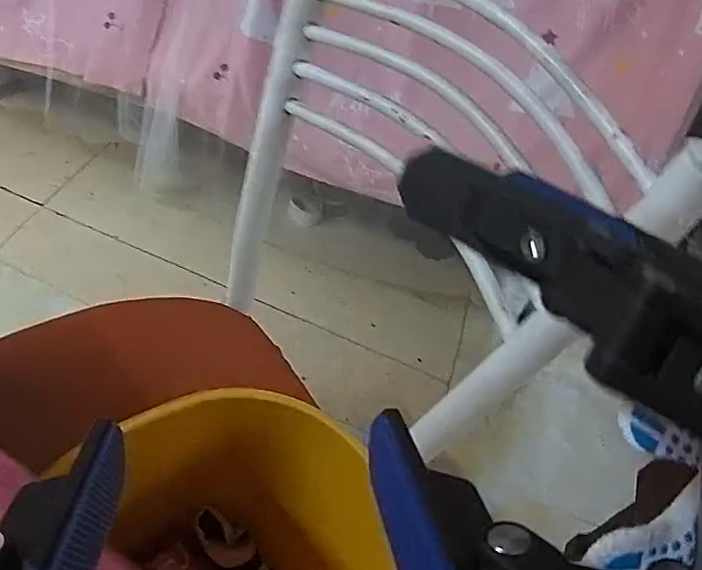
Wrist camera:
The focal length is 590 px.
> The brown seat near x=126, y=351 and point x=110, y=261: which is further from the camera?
Point x=110, y=261.
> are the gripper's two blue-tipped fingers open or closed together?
they're open, with a wide gap between them.
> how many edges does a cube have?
a cube has twelve edges.
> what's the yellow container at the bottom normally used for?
holding rubbish
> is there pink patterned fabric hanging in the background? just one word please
yes
